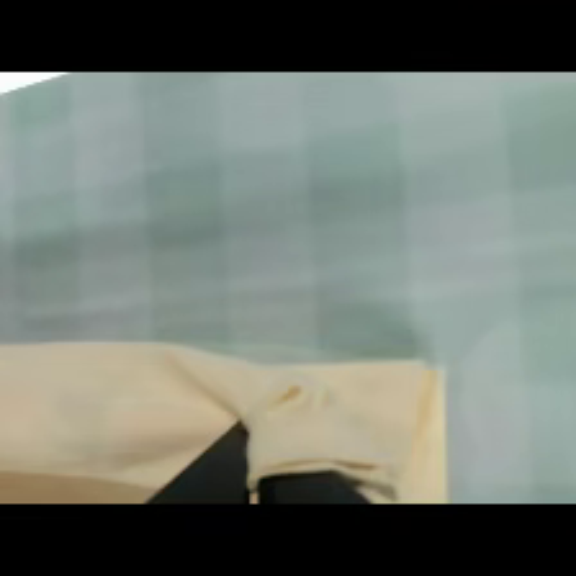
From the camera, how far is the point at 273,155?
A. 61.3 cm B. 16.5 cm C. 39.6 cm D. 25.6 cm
D
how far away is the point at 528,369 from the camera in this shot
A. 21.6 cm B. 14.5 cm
A
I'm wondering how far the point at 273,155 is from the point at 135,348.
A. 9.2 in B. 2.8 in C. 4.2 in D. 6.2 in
C
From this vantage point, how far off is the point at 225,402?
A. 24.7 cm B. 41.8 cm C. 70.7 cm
A
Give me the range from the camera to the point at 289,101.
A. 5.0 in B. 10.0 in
B
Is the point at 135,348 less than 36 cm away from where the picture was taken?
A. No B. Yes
B
